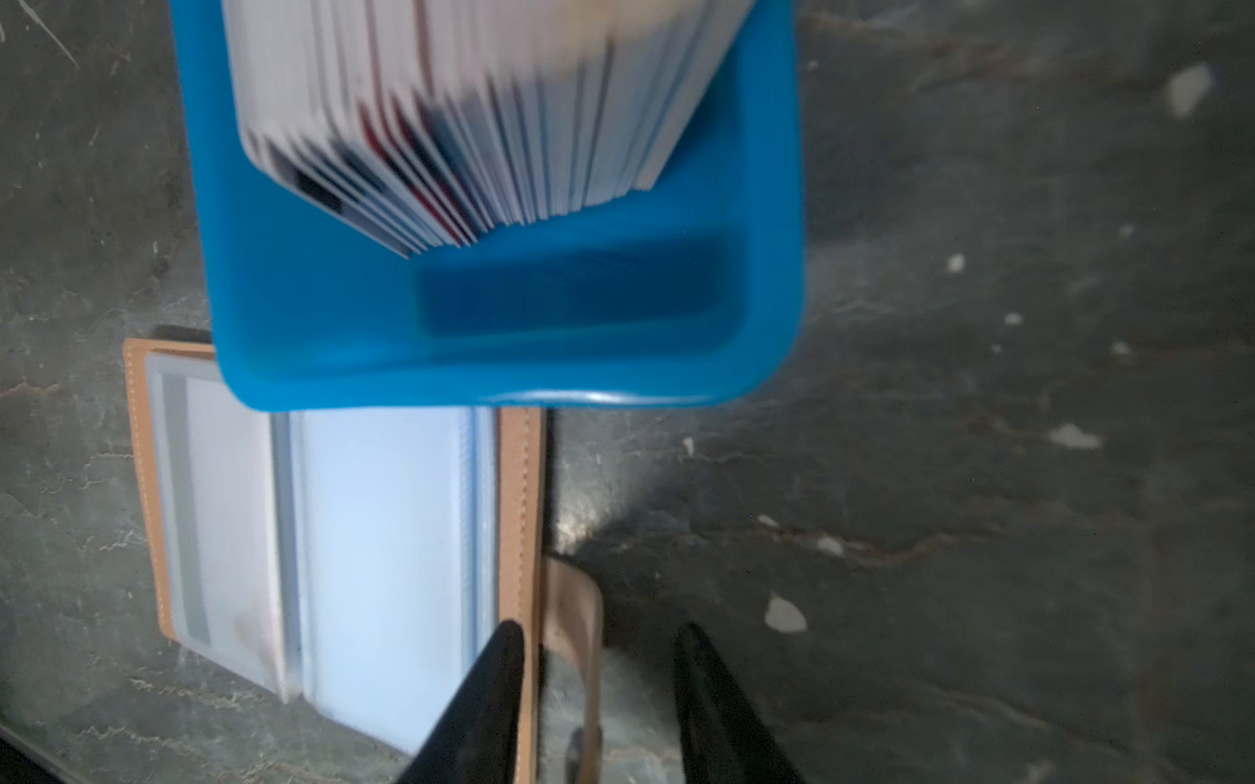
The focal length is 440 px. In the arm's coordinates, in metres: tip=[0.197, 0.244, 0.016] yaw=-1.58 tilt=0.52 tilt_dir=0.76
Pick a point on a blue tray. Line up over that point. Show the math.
Blue tray: at (638, 300)
Where the gripper would land: (621, 620)
Offset right in the image ≈ 0.004 m
Offset up in the image ≈ 0.069 m
Image right, in the arm's axes = (cos(yaw), sin(yaw)) = (cos(-1.58), sin(-1.58)) = (-0.009, -1.000)
Image up, in the arm's axes = (-sin(yaw), cos(yaw)) = (1.000, -0.009)
Move = offset right × image right + offset up × image up = 0.004 × (-0.009, -1.000) + 0.069 × (1.000, -0.009) = (0.069, -0.005) m
Goal = tip + move = (0.197, 0.244) + (0.069, -0.005) = (0.266, 0.239) m
Distance to move = √(0.069² + (-0.005)²) = 0.069 m
Lined up before the move (within 0.02 m)? 0.069 ≥ 0.02, so no
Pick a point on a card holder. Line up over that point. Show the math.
Card holder: at (350, 608)
Where the gripper would land: (621, 620)
Offset right in the image ≈ -0.077 m
Offset up in the image ≈ -0.010 m (measured in the arm's xy plane; from this camera angle, the point appears above the landing spot)
Image right, in the arm's axes = (cos(yaw), sin(yaw)) = (cos(-1.58), sin(-1.58)) = (-0.009, -1.000)
Image up, in the arm's axes = (-sin(yaw), cos(yaw)) = (1.000, -0.009)
Move = offset right × image right + offset up × image up = -0.077 × (-0.009, -1.000) + (-0.010) × (1.000, -0.009) = (-0.009, 0.077) m
Goal = tip + move = (0.197, 0.244) + (-0.009, 0.077) = (0.188, 0.321) m
Distance to move = √((-0.009)² + 0.077²) = 0.078 m
Lined up before the move (within 0.02 m)? 0.078 ≥ 0.02, so no
